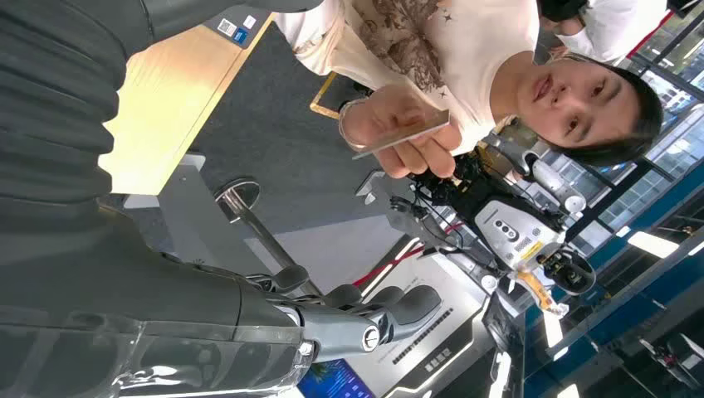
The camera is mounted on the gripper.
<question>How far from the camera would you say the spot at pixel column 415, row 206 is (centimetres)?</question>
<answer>Approx. 213.1cm</answer>
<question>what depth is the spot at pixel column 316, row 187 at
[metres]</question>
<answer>Approx. 2.856m</answer>
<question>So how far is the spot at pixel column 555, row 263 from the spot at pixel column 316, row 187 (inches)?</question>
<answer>Approx. 68.3in</answer>
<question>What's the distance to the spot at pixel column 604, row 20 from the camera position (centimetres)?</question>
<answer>Approx. 159.2cm</answer>
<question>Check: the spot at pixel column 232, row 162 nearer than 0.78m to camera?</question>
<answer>No</answer>
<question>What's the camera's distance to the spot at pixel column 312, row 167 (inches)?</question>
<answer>Approx. 100.7in</answer>
